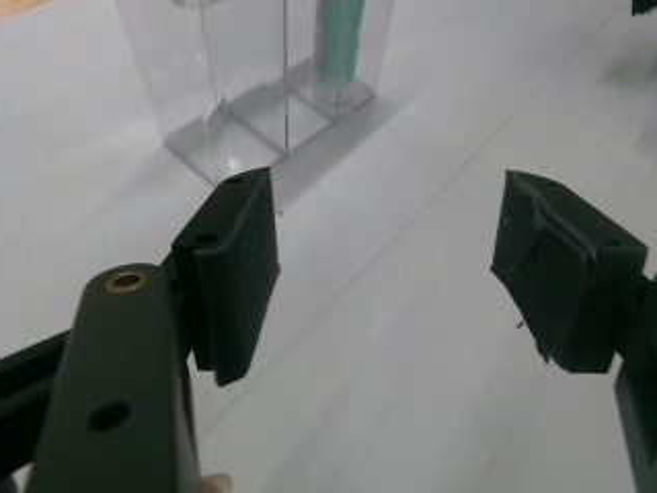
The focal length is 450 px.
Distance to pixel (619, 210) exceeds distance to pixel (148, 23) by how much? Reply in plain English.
The extra depth of pixel (619, 210) over pixel (148, 23) is 58mm.
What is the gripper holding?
Nothing; its jaws are open.
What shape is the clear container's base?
Its base is rectangular.
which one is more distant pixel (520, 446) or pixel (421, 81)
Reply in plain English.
From the camera's viewpoint, the farther of pixel (520, 446) and pixel (421, 81) is pixel (421, 81).
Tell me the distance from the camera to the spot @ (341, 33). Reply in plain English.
The spot @ (341, 33) has a depth from the camera of 228mm.
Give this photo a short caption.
Open black gripper over a white surface
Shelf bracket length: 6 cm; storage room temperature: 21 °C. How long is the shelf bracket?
6 cm
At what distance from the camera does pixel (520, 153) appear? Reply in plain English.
The depth of pixel (520, 153) is 270mm.
